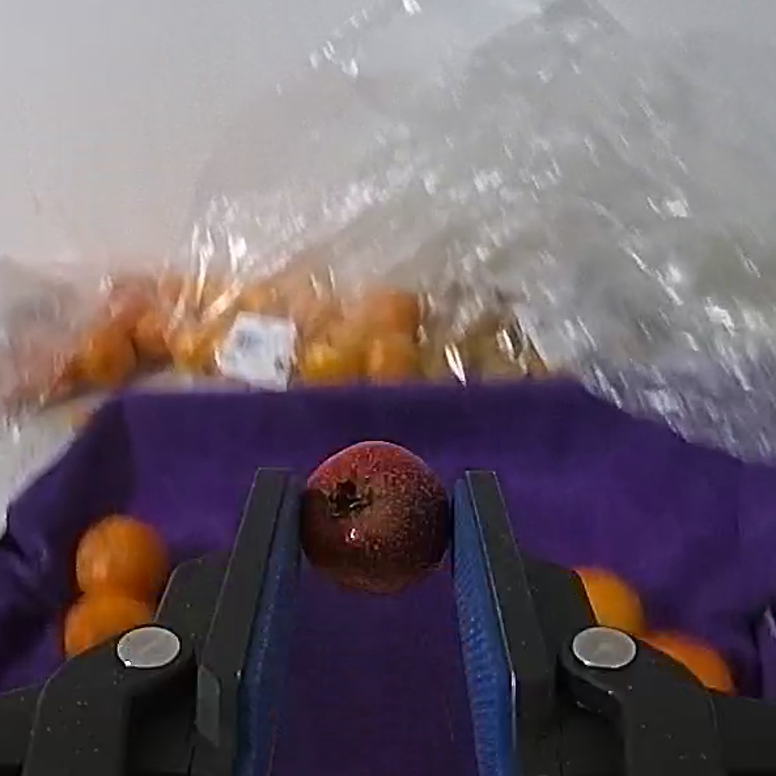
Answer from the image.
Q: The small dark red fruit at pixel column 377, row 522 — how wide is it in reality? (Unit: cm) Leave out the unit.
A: 2.3
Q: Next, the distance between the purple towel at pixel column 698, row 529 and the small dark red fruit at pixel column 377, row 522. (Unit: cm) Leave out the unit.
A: 22.2
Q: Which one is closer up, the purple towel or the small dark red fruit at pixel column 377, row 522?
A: small dark red fruit
